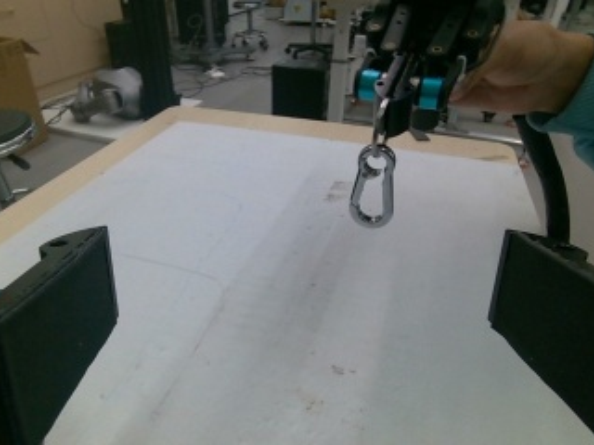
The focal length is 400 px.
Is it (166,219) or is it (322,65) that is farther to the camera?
(322,65)

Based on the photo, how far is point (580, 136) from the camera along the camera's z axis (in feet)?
1.02

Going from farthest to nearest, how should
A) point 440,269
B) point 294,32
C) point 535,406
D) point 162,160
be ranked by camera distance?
point 294,32, point 162,160, point 440,269, point 535,406

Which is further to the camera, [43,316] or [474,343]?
[474,343]

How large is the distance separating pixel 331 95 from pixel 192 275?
189.9 centimetres

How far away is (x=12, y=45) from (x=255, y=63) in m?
2.10

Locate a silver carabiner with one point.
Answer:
[372,188]

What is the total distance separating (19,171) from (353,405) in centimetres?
211.2

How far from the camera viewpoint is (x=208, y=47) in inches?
138.08

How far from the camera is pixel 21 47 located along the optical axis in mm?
1815

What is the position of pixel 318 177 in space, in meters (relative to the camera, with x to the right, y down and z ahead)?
(0.025, -0.056, 0.505)

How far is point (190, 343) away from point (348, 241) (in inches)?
7.16

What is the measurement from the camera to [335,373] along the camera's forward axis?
0.905ft

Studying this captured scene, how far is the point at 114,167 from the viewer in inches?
20.02

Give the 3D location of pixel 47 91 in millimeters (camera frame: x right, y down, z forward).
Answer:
(-1750, -919, 2668)

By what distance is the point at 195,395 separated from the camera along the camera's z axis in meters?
0.26

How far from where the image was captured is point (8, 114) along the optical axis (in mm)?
1176

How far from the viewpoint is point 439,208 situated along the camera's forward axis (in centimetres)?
45.4
